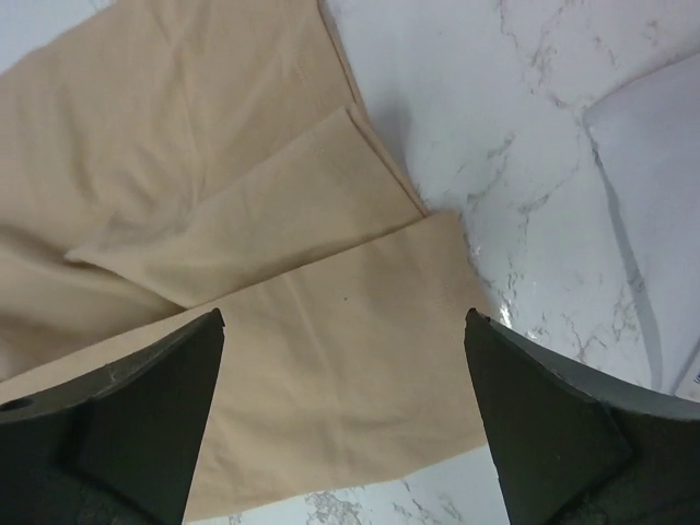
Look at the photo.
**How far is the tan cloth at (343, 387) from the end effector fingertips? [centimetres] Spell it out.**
eleven centimetres

